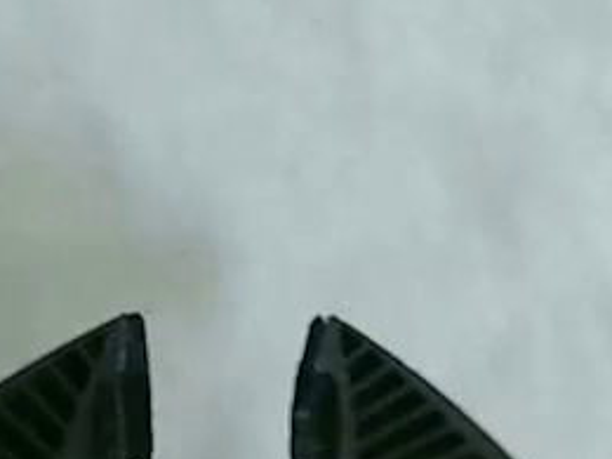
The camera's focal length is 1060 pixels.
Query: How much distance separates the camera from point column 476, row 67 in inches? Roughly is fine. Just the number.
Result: 6
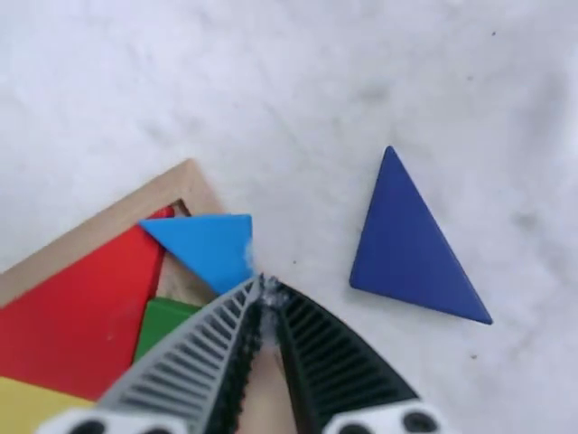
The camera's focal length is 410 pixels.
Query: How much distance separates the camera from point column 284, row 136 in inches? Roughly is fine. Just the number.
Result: 5
